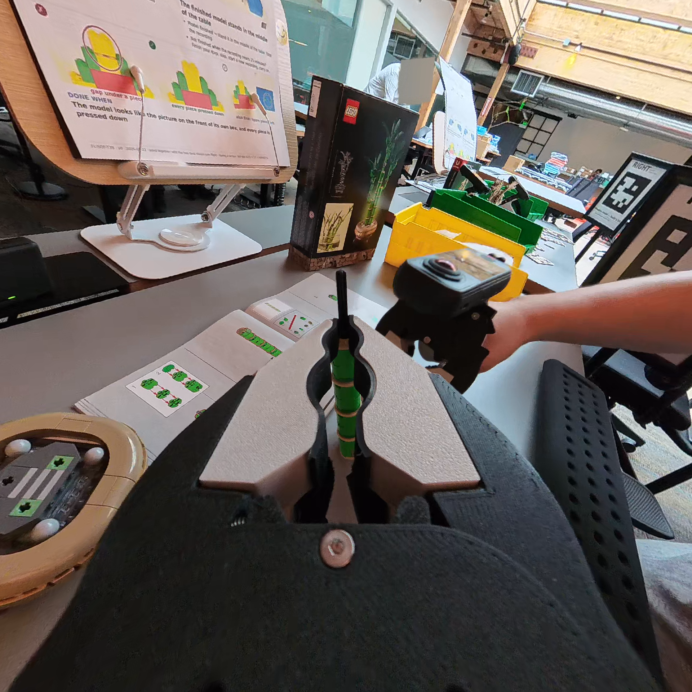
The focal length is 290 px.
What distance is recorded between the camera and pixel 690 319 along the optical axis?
0.904ft

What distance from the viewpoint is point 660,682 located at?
0.196 metres

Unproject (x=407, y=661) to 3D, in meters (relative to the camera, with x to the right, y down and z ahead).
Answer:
(0.008, 0.042, 0.039)

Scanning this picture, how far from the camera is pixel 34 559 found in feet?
0.449

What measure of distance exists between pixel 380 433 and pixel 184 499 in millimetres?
46

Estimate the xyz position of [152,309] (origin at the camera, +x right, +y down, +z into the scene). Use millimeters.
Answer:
(-234, -45, 351)

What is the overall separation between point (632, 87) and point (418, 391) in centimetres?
776.6

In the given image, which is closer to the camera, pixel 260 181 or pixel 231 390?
pixel 231 390

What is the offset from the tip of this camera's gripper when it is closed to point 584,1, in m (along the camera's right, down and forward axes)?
(3.329, -4.799, 3.901)

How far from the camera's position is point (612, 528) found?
0.905ft

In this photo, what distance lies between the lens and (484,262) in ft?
0.670

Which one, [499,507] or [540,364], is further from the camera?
[540,364]

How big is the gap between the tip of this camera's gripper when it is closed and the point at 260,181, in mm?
388

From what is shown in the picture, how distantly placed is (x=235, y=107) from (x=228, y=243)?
198 mm

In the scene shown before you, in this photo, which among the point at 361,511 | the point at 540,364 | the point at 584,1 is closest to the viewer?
the point at 361,511

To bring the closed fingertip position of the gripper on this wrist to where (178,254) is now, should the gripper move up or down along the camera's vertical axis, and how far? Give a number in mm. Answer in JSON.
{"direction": "up", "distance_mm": 128}

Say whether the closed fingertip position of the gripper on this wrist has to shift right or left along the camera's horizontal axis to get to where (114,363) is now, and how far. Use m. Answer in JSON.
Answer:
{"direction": "left", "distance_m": 0.225}

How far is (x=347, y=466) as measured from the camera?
0.888 ft

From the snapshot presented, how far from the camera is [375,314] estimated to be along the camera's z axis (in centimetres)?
48.1

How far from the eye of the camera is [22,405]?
0.767 feet

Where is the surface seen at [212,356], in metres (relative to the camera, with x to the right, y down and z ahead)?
(-0.147, 0.011, 0.320)

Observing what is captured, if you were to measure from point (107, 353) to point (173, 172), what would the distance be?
8.16 inches

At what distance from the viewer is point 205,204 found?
7.360ft

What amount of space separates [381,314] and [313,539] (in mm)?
449

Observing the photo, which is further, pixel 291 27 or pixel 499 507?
pixel 291 27

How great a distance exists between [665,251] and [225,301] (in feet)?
2.545

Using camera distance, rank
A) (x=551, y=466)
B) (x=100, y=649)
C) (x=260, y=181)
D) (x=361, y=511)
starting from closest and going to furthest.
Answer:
1. (x=100, y=649)
2. (x=361, y=511)
3. (x=551, y=466)
4. (x=260, y=181)
